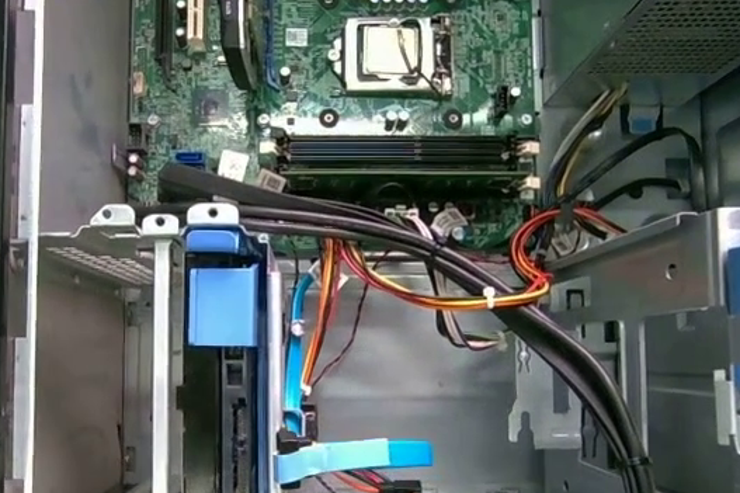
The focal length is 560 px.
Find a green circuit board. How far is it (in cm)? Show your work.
Position in the image: (190, 108)
Edges: (131, 93), (534, 93)
Size in the image = 534 - 131 = 403 px
Physical size ≈ 24.2 cm
Distance = focal length · physical size / size in the image = 560 · 24.2 / 403 = 33.6 cm
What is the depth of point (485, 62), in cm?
33.4
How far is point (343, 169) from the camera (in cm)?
32.9
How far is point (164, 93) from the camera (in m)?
0.332
